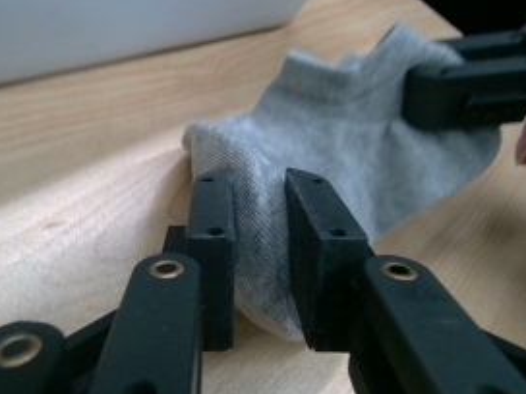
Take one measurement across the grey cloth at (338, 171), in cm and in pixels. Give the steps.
Actual span ≈ 6.8 cm
Opposite edges: (265, 91), (389, 226)
Apparent span = √((389 - 265)² + (226 - 91)²) = 183 px
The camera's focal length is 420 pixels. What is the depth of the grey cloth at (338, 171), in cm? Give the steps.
Depth = focal length · actual span / apparent span = 420 · 6.8 / 183 = 15.6 cm
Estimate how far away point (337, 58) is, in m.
0.27
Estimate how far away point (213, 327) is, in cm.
7.9
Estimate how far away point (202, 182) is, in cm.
9.9
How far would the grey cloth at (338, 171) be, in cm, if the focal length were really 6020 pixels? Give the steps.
Depth = focal length · actual span / apparent span = 6020 · 6.8 / 183 = 223.7 cm
